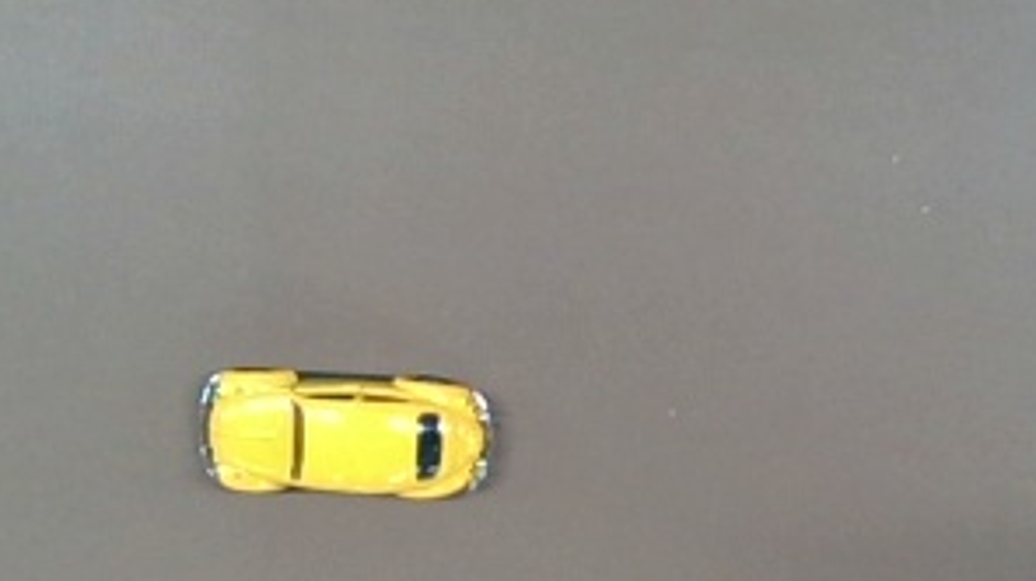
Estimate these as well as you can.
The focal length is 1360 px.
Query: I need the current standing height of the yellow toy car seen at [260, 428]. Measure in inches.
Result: 1.3
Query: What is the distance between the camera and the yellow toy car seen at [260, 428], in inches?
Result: 20.2
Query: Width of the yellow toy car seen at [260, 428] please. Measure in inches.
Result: 1.8
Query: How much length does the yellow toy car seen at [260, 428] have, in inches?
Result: 4.4
